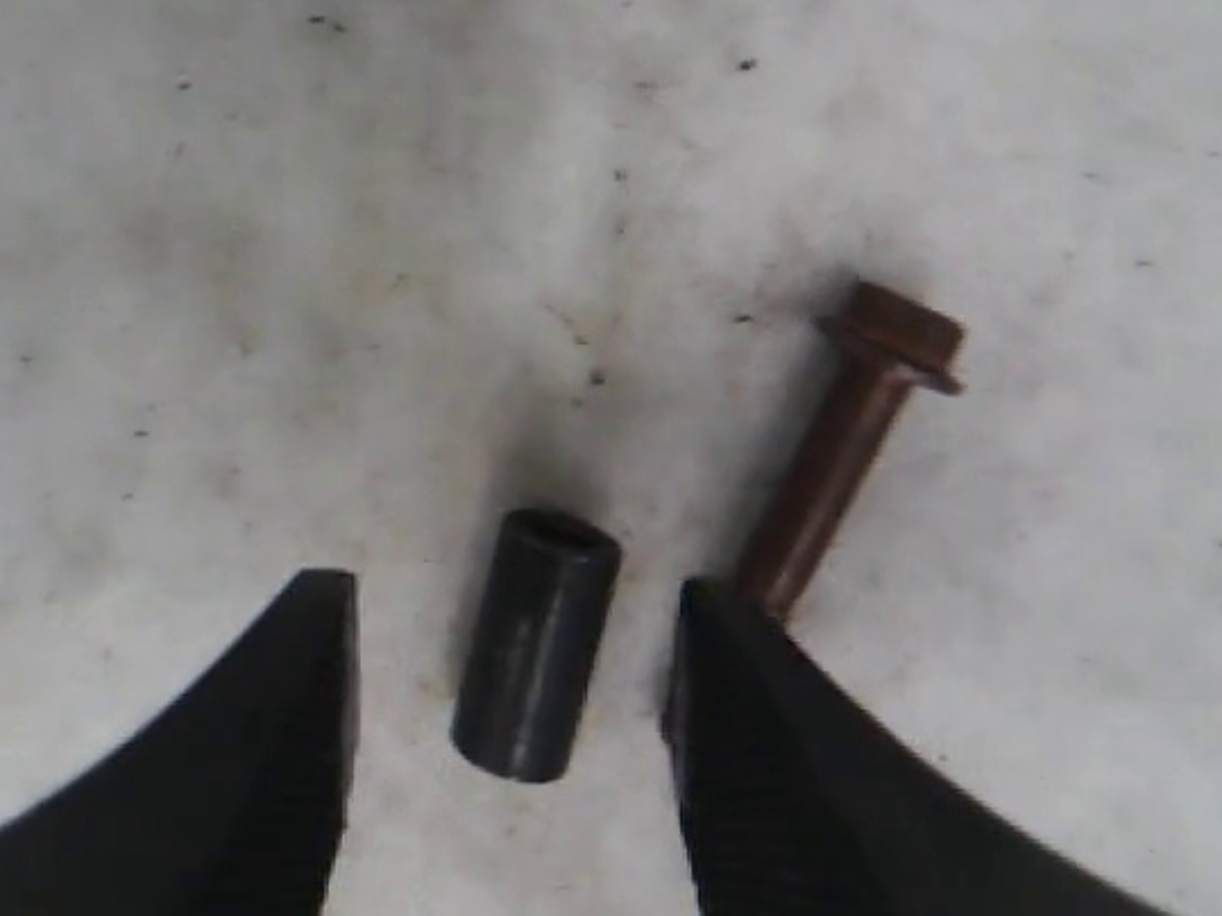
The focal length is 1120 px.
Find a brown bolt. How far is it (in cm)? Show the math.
Location: (849, 445)
Endpoints: (743, 546), (926, 306)
Size in the image = sqrt((926 - 743)^2 + (546 - 306)^2) = 302 px
True size ≈ 4.5 cm
Distance from the camera = focal length * true size / size in the image = 1120 * 4.5 / 302 = 16.7 cm
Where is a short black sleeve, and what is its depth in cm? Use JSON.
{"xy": [538, 638], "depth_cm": 15.6}
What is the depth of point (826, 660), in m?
0.172
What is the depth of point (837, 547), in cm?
16.9
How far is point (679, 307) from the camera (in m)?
0.165
